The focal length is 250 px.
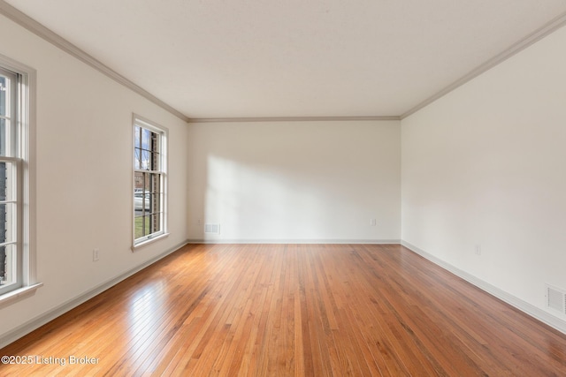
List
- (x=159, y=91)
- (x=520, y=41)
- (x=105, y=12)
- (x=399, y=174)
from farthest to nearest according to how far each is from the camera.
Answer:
(x=399, y=174) > (x=159, y=91) > (x=520, y=41) > (x=105, y=12)

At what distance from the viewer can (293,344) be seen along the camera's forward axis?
77.2 inches

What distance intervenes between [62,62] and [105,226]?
5.90 feet

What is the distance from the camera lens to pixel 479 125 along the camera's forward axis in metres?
3.09

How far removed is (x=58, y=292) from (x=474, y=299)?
170 inches

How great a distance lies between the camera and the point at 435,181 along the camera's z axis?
404 cm

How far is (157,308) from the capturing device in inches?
100

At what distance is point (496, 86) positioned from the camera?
2838mm

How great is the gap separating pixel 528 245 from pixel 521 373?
134 centimetres

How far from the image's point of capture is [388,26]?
2.23 m

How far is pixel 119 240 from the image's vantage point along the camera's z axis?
327cm

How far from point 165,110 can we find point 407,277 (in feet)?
15.7

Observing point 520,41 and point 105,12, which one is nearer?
point 105,12

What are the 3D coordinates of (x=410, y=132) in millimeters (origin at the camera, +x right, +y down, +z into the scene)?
(2510, -1094, 4863)

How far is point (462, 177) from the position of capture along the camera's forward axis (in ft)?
11.2

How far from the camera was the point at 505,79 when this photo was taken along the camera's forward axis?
272 centimetres

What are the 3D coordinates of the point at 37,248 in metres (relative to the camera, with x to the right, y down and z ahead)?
(-2.15, 0.53, 2.17)

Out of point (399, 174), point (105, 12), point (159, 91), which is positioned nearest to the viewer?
point (105, 12)

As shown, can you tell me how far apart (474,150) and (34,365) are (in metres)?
4.77

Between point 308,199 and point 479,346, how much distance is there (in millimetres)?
3657

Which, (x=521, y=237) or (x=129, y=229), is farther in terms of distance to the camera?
(x=129, y=229)

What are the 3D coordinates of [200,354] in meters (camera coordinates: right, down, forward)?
(-0.62, 1.24, 1.85)

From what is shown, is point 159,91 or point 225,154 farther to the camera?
point 225,154
